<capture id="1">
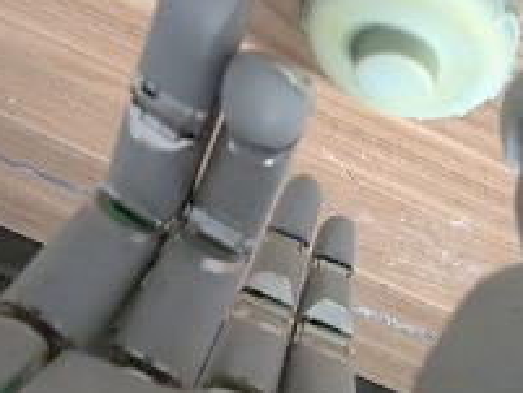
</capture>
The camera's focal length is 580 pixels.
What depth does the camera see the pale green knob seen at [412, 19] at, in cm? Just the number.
16
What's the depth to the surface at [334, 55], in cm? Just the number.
18
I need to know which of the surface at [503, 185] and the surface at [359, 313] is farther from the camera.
surface at [359, 313]
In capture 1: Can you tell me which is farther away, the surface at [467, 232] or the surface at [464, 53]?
surface at [467, 232]
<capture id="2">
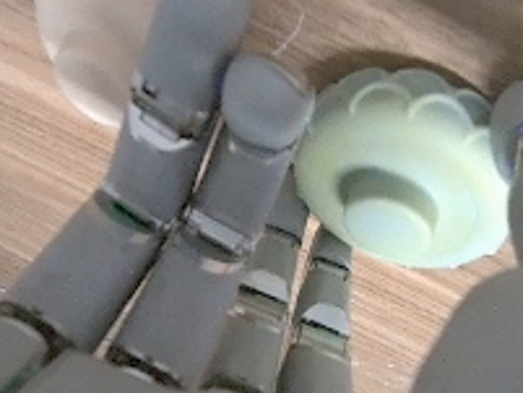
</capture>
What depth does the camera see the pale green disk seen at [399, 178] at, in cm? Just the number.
14
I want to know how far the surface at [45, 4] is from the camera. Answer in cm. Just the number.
16
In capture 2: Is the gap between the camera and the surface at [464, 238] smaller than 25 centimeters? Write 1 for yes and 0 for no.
1
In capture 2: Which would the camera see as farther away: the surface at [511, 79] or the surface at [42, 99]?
surface at [42, 99]
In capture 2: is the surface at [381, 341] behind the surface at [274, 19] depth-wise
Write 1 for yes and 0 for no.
1
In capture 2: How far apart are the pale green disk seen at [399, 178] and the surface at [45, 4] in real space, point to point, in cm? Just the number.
10
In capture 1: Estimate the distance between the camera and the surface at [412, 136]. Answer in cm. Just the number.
24
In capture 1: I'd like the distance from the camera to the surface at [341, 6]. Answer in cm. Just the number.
17
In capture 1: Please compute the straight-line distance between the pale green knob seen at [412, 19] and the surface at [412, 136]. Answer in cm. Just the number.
8
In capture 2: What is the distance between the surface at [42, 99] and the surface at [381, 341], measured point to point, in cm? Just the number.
17
